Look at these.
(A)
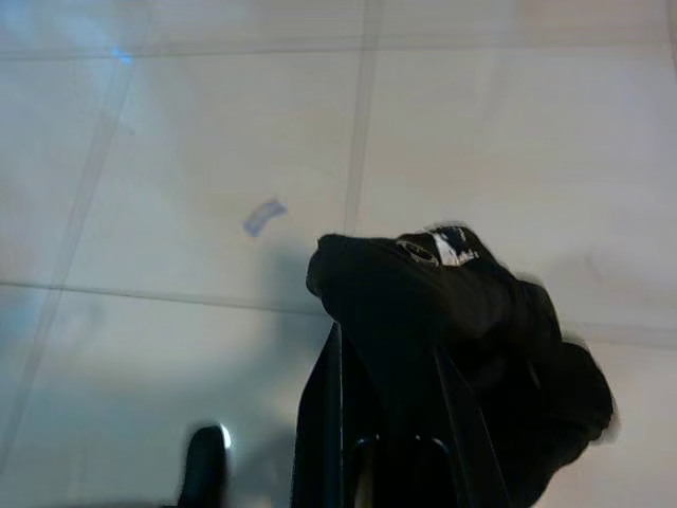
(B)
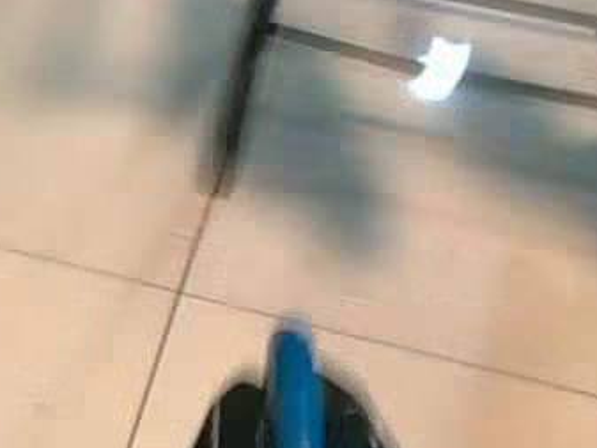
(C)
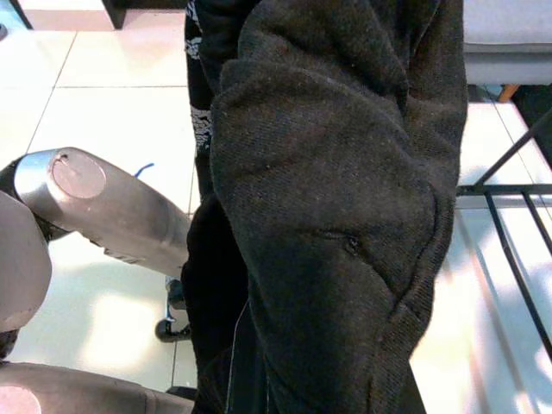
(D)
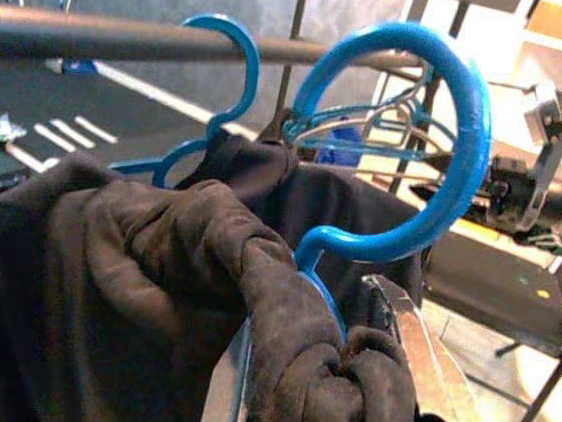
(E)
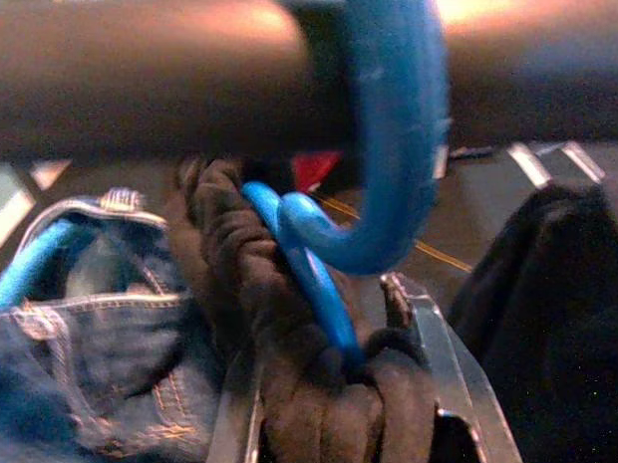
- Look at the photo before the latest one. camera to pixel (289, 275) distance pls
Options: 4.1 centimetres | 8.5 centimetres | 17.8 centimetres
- 8.5 centimetres
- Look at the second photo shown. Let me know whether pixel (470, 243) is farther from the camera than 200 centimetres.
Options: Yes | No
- No
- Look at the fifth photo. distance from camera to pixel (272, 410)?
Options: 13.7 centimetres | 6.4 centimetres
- 6.4 centimetres
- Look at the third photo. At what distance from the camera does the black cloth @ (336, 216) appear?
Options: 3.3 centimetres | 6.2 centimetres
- 6.2 centimetres
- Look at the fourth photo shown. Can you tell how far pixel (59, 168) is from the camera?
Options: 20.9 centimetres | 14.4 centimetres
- 20.9 centimetres
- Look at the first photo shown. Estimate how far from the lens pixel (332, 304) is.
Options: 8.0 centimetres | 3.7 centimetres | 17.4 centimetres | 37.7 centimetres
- 8.0 centimetres
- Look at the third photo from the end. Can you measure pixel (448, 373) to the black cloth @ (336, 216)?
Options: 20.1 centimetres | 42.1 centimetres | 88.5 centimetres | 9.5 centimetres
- 88.5 centimetres
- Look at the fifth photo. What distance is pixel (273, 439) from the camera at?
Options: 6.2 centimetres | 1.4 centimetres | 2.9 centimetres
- 6.2 centimetres
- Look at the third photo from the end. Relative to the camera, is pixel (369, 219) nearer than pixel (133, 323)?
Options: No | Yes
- Yes
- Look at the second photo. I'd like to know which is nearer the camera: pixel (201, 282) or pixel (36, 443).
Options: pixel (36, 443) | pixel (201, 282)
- pixel (36, 443)
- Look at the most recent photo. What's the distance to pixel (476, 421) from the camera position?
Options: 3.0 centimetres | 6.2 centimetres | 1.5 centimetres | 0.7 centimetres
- 6.2 centimetres
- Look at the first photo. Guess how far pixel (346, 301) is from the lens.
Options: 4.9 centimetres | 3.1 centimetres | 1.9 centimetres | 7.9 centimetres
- 7.9 centimetres
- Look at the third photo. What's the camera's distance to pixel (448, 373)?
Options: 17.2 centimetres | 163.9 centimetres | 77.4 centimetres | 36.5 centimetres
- 77.4 centimetres
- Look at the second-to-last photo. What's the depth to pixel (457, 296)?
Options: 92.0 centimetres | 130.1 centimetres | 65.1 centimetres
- 92.0 centimetres
